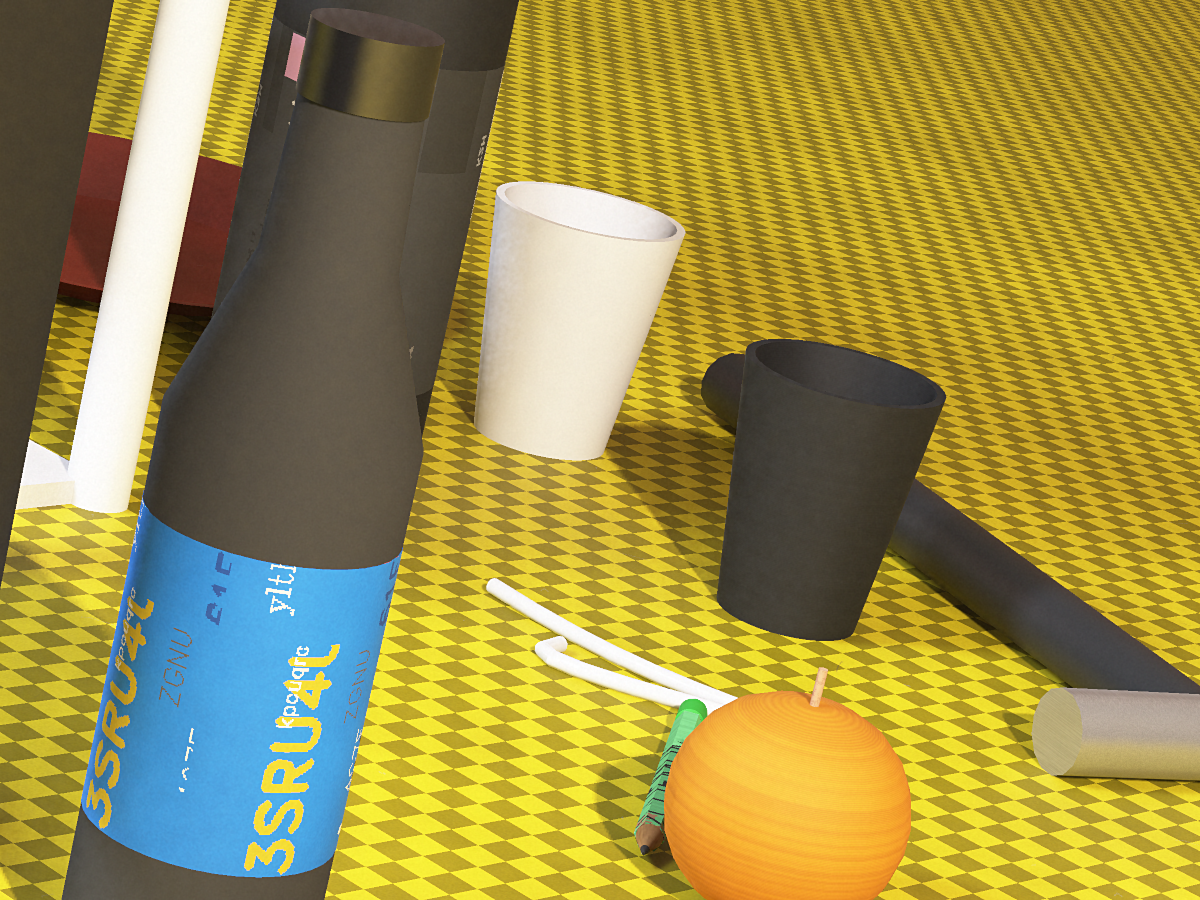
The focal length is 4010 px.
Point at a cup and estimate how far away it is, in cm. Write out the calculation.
Location: (567, 314)
Opposite edges: (522, 451), (596, 191)
Apparent size = sqrt((596 - 522)^2 + (451 - 191)^2) = 270 px
Real size: about 10.2 cm
Distance from the camera = focal length * real size / apparent size = 4010 * 10.2 / 270 = 151.5 cm
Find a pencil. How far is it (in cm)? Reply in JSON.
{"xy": [654, 802], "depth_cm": 109.5}
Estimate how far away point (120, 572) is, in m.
1.200
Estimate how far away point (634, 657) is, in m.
1.216
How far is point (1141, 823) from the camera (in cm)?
119.1
